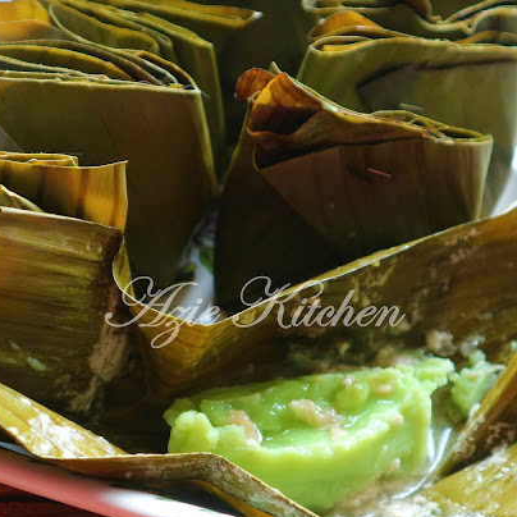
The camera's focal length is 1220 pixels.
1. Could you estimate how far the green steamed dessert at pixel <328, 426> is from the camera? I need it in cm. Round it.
27cm
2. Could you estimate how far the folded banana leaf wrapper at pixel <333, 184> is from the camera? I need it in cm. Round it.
30cm
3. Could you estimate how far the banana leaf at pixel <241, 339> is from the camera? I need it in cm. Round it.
28cm
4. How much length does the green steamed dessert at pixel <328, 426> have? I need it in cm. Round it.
7cm
